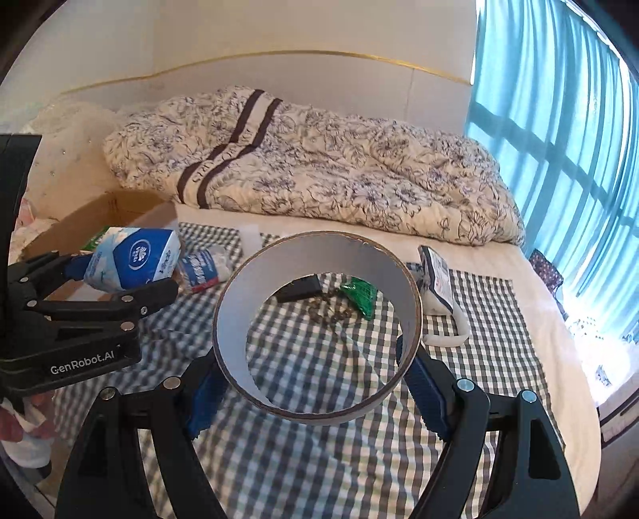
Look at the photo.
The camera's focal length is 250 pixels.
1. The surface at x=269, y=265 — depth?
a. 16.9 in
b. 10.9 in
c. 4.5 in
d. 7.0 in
c. 4.5 in
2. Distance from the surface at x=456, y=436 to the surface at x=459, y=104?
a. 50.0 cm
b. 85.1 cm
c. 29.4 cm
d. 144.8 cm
d. 144.8 cm
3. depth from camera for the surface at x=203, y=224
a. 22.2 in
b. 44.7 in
a. 22.2 in
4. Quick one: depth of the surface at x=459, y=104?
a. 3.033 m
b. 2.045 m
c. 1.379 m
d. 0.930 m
d. 0.930 m
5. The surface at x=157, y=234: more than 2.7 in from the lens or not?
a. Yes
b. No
a. Yes
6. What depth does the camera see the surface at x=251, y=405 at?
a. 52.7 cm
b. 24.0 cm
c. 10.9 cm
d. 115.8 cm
b. 24.0 cm
